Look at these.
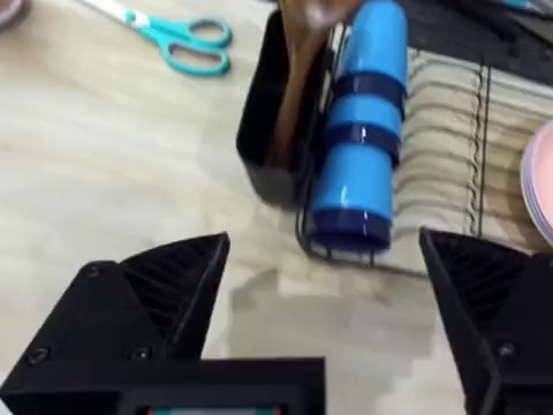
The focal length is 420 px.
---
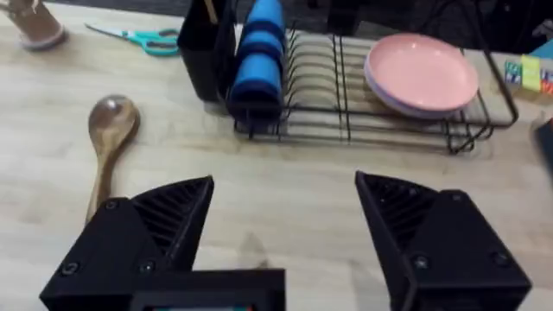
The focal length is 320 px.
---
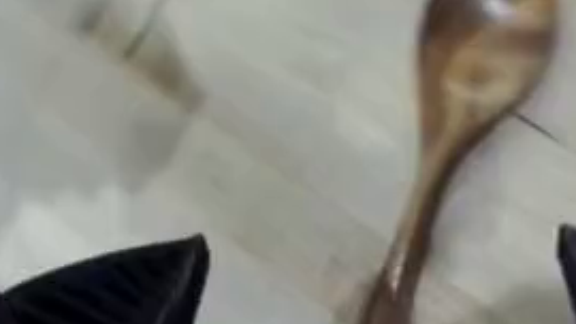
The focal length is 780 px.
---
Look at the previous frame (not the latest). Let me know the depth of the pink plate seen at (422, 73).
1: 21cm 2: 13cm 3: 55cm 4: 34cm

3

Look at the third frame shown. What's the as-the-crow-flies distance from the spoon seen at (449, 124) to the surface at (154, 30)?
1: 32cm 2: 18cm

2

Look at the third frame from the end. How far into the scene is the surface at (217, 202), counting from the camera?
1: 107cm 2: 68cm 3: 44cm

3

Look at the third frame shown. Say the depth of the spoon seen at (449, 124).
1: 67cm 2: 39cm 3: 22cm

2

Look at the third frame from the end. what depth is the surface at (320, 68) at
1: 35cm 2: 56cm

1

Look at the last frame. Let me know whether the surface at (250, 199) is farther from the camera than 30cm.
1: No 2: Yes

2

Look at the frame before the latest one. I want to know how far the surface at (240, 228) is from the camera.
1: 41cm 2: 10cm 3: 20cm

1

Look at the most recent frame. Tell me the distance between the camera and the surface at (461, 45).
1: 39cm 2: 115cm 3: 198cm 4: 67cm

1

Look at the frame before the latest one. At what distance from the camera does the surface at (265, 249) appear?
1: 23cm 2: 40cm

2

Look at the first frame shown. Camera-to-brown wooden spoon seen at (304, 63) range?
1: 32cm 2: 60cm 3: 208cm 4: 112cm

1

